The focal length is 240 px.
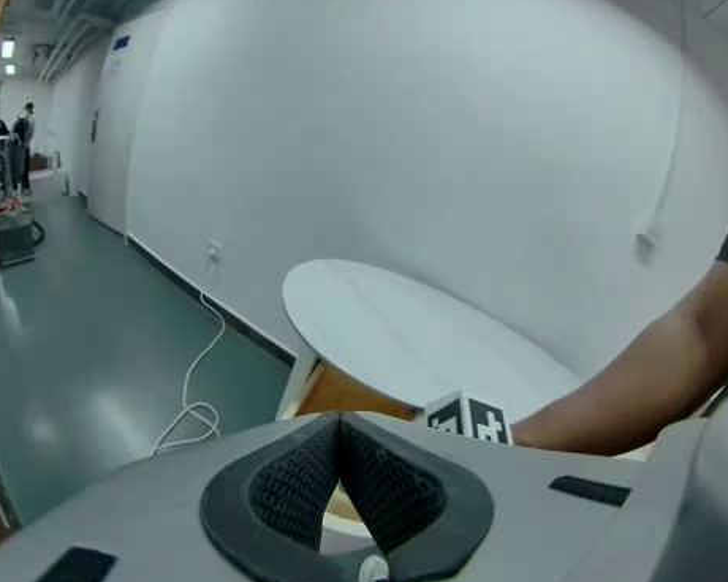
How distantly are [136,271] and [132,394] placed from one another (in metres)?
1.10

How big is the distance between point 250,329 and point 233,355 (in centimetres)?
17.4

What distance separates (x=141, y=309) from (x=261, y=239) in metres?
0.91

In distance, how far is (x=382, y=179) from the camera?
33.12 inches

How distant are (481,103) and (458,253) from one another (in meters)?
0.53

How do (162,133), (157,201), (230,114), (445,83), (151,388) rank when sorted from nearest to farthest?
(445,83), (151,388), (230,114), (162,133), (157,201)

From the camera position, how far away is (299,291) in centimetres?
47.4

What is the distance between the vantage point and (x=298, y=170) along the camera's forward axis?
0.92m

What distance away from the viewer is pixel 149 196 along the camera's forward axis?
1.25 metres

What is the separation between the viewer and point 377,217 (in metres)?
0.89

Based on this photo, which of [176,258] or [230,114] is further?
[176,258]

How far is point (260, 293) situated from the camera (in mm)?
1163

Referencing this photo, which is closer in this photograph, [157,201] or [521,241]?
[521,241]

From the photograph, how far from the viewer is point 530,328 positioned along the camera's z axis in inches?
32.62

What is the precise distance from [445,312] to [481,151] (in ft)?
1.83

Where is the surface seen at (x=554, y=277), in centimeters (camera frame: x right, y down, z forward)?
(68.4, -4.9, 75.5)

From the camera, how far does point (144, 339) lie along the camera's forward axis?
3.063 feet

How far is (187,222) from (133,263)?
0.74 m

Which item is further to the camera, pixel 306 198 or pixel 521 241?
pixel 306 198

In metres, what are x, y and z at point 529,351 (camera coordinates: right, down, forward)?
(0.561, 0.201, 0.726)

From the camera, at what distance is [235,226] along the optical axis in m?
1.09

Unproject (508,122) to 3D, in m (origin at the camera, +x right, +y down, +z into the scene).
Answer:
(0.499, -0.559, 0.658)

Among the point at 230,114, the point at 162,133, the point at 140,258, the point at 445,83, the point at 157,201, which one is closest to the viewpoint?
the point at 445,83
